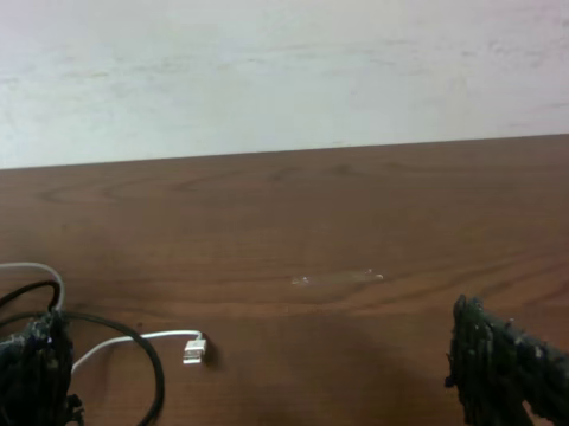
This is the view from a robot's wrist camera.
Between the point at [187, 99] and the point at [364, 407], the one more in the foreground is the point at [364, 407].
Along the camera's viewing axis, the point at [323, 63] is 56 cm out.
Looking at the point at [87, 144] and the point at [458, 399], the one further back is the point at [87, 144].
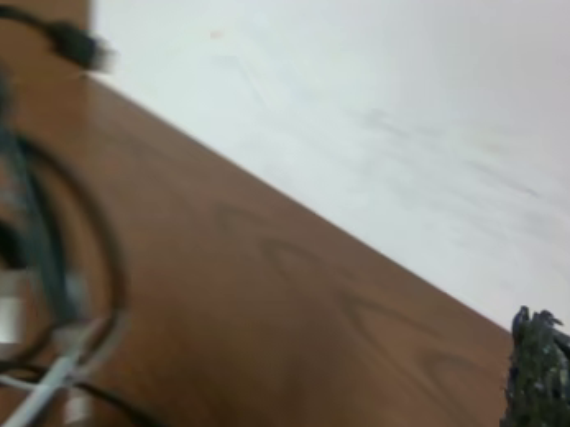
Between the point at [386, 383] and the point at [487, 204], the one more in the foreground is the point at [386, 383].
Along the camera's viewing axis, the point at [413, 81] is 55 cm out.
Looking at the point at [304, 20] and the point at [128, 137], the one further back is the point at [128, 137].
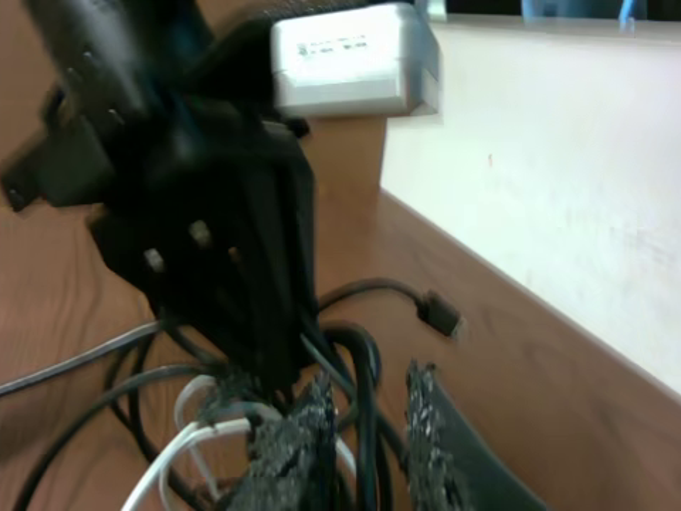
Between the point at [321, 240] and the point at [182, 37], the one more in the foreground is the point at [182, 37].
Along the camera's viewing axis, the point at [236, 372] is 17 cm out.
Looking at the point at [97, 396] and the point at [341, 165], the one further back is the point at [341, 165].
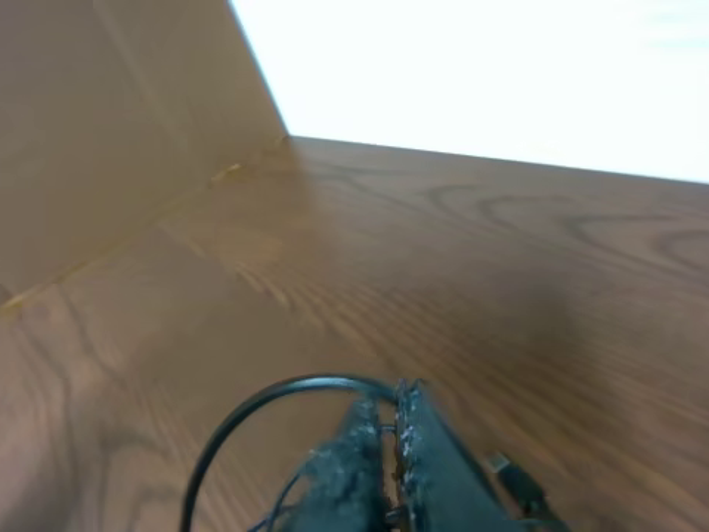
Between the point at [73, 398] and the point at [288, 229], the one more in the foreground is the point at [73, 398].
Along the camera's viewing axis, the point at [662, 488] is 28 cm out.
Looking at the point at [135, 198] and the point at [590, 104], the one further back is the point at [135, 198].
